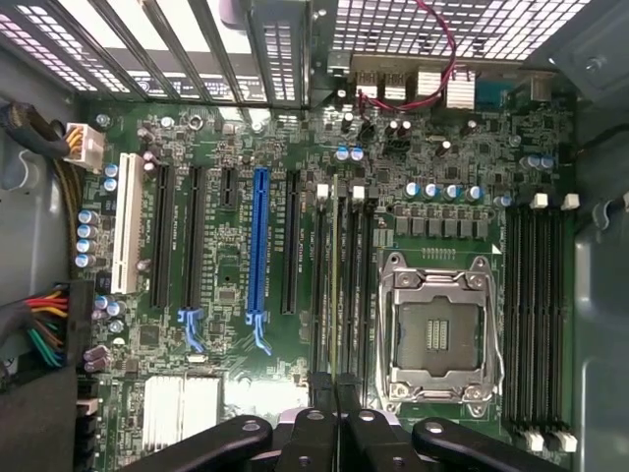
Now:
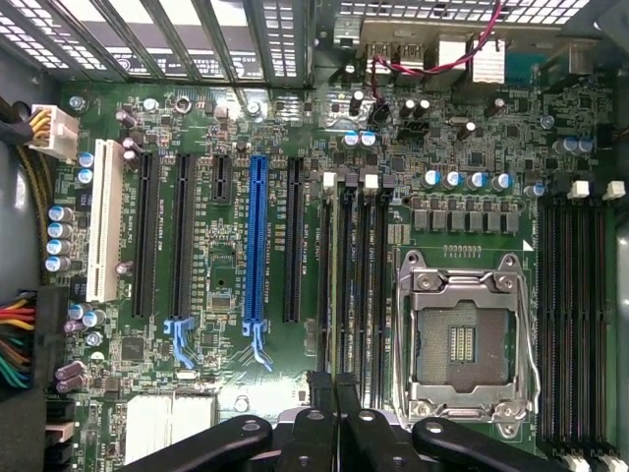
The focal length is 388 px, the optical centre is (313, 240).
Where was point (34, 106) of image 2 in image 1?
[69, 125]
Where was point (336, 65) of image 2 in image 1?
[330, 87]
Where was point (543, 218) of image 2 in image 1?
[510, 225]
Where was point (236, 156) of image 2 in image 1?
[241, 168]
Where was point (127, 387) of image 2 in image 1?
[144, 369]
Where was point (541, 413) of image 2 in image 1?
[505, 395]
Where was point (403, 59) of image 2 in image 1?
[388, 85]
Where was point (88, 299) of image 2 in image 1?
[113, 291]
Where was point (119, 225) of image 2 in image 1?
[138, 227]
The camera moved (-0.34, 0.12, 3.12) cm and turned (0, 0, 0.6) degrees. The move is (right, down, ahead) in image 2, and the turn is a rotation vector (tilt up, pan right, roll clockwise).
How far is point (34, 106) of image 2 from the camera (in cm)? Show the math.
Match in image 1: (69, 125)
Lens distortion: small
Without the rotation = (69, 125) rotated by (0, 0, -0.6) degrees = (68, 128)
Parallax in x = 68 − 34 = 34 px
Pixels from centre = 68 − 313 = -245 px
Depth = (focal length × move right − pixels from centre × move ahead) ÷ parallax = (388 × (-0.34) − (-245) × 3.12) ÷ 34 = (-131.92 − (-764.4)) ÷ 34 = 632.48 ÷ 34 = 18.6 cm
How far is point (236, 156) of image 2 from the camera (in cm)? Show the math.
Match in image 1: (241, 168)
Lens distortion: small
Without the rotation = (241, 168) rotated by (0, 0, -0.6) degrees = (240, 169)
Parallax in y = 169 − 156 = 13 px
Pixels from centre = 169 − 240 = -71 px
Depth = (focal length × move down − pixels from centre × move ahead) ÷ parallax = (388 × 0.12 − (-71) × 3.12) ÷ 13 = (46.56 − (-221.52)) ÷ 13 = 268.08 ÷ 13 = 20.6 cm
